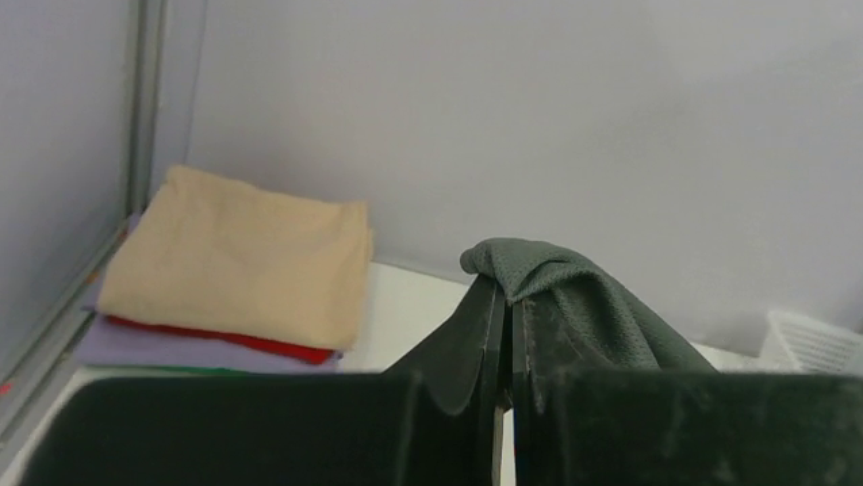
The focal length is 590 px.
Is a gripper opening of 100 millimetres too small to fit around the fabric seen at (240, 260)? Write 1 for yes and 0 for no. 1
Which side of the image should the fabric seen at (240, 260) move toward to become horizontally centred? Right.
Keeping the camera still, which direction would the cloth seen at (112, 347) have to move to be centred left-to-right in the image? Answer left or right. Right.
